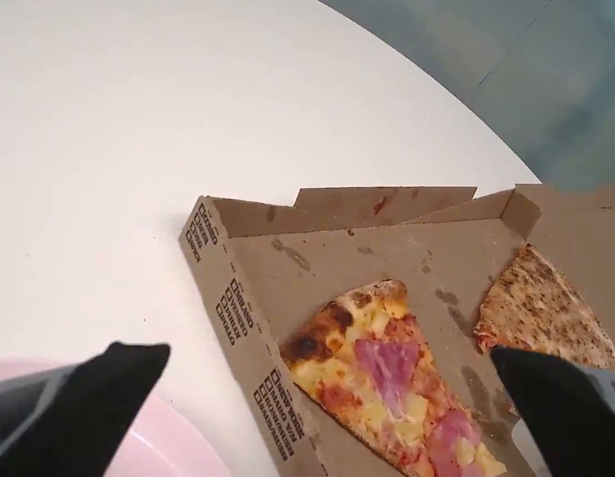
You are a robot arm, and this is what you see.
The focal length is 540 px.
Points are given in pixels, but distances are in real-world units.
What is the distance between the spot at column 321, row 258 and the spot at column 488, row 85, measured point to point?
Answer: About 77.0 centimeters.
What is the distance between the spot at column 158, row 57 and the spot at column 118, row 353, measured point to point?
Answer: About 42.8 centimeters.
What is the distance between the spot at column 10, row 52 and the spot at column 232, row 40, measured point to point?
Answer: About 24.4 centimeters.
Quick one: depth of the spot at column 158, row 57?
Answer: About 47.4 centimeters.
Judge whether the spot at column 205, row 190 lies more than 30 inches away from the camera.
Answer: No.
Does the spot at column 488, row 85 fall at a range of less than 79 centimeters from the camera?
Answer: No.
